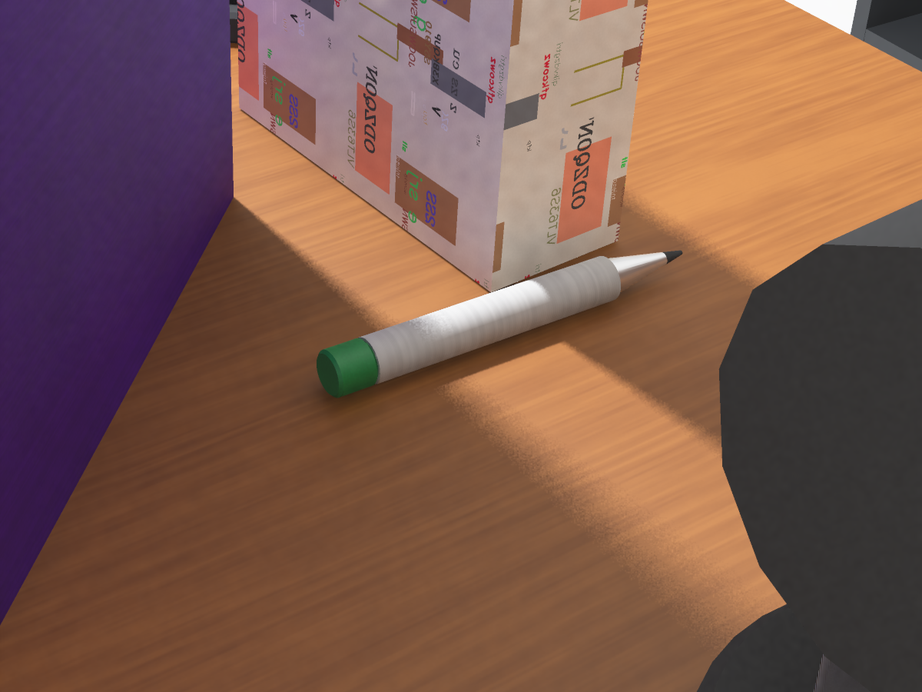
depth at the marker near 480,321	56.8 centimeters
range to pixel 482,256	60.1 centimeters
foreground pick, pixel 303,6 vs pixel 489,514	pixel 489,514
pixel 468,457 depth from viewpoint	53.4 centimeters
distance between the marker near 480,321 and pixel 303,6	14.7 centimeters
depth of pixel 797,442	33.1 centimeters
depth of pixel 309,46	64.4 centimeters
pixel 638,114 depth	71.5 centimeters
